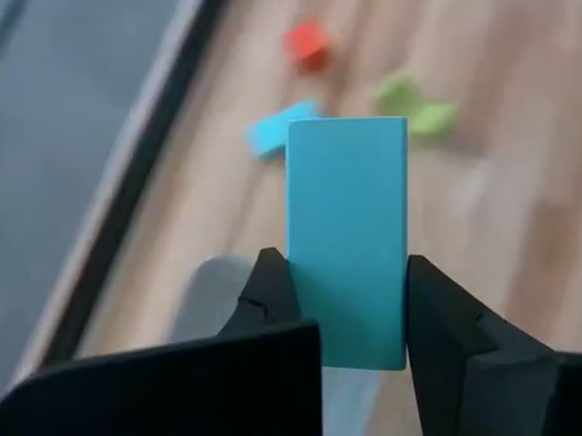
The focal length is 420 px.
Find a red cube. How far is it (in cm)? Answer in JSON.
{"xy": [306, 40], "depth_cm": 35.7}
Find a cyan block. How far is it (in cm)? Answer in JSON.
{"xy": [343, 151], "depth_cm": 10.0}
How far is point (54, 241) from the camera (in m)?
1.315
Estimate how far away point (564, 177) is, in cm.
34.1
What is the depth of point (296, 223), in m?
0.102
